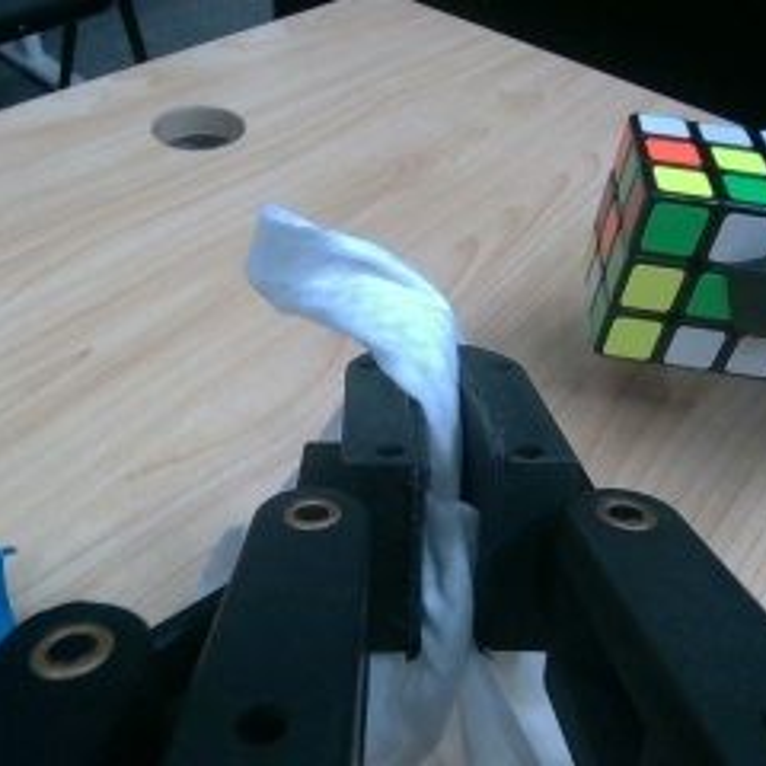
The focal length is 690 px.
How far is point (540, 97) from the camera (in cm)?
42.7
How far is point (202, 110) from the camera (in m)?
0.390
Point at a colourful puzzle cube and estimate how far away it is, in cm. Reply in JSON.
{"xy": [722, 196], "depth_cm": 17.7}
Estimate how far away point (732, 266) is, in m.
0.183
